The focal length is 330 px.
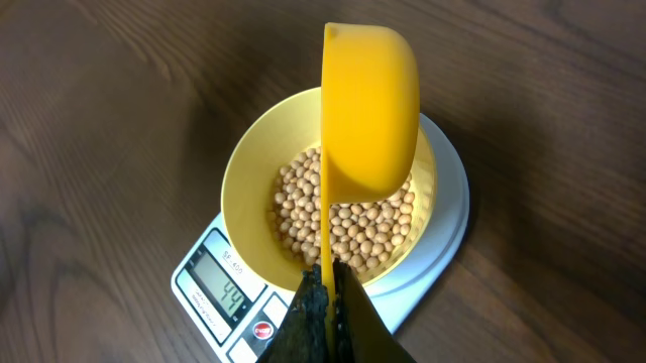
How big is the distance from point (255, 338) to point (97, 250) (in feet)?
0.66

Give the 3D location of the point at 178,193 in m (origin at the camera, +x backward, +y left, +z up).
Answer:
(-0.312, 0.135, -0.013)

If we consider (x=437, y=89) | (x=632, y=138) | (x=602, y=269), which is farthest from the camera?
(x=437, y=89)

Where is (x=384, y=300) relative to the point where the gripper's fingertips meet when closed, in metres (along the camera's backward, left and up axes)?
(-0.104, -0.039, -0.039)

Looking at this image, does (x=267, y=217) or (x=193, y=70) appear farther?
(x=193, y=70)

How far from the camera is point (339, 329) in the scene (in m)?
0.07

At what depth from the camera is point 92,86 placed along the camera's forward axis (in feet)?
1.40

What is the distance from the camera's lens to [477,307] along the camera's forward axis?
20.3 centimetres

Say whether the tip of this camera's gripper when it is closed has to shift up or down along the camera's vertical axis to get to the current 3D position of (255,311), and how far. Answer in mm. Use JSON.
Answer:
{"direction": "down", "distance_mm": 55}

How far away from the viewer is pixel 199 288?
24.6cm

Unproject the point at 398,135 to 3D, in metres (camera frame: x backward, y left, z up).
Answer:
(-0.106, -0.025, 0.014)

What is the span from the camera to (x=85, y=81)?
1.435 feet

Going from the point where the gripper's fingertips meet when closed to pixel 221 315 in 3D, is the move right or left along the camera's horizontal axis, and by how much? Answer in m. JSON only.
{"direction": "left", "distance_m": 0.070}

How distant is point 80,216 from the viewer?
0.34 metres

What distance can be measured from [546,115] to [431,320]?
16.8 centimetres

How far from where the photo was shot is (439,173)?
0.659 ft

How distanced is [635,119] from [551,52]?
0.07m

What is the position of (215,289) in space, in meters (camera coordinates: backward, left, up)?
(-0.242, 0.077, -0.081)

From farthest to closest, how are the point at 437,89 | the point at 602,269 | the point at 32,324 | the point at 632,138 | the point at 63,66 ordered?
the point at 63,66, the point at 32,324, the point at 437,89, the point at 632,138, the point at 602,269

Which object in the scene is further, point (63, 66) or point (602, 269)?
point (63, 66)

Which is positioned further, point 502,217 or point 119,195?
point 119,195

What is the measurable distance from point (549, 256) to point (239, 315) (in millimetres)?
206

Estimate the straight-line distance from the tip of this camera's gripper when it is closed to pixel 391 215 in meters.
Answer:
0.11

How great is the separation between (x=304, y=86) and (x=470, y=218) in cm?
19.1

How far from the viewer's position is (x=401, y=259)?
0.481 feet

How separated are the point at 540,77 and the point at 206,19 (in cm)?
37.0

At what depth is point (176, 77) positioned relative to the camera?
381 mm
